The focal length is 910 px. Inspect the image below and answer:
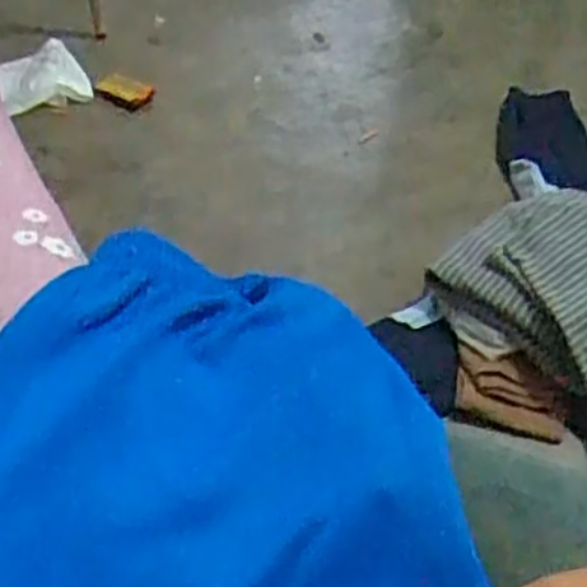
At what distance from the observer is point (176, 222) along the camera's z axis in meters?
1.521

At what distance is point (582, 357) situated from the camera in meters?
1.173

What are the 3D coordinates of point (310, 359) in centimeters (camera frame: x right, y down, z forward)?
(1.0, 4.0, 54.7)

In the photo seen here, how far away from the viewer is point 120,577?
41.9cm

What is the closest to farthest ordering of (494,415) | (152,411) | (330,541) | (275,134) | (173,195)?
(330,541) → (152,411) → (494,415) → (173,195) → (275,134)

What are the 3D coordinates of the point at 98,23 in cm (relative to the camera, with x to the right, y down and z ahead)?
(-43.3, -59.9, 205.0)

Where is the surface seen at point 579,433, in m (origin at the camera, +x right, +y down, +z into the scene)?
(0.359, 0.176, 1.139)

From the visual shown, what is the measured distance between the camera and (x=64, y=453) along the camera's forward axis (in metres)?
0.457

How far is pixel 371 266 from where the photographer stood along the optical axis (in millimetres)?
1558

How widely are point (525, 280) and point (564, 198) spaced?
183mm

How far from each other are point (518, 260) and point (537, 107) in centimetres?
55.2

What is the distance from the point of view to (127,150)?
1506 mm

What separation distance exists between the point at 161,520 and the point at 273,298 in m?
0.188

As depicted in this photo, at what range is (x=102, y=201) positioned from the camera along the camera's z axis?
151.7 centimetres

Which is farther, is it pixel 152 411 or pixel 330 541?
pixel 152 411

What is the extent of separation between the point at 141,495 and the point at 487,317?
2.767 feet

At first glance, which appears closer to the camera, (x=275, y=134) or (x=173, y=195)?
(x=173, y=195)

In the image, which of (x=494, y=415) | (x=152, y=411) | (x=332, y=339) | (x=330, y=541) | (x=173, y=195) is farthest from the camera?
(x=173, y=195)

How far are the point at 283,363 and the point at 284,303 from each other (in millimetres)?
52

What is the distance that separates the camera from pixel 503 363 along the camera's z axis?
3.926 ft

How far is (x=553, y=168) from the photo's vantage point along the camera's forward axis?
1.571 metres

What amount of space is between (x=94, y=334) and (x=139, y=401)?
0.055 metres

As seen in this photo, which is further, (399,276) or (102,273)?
(399,276)
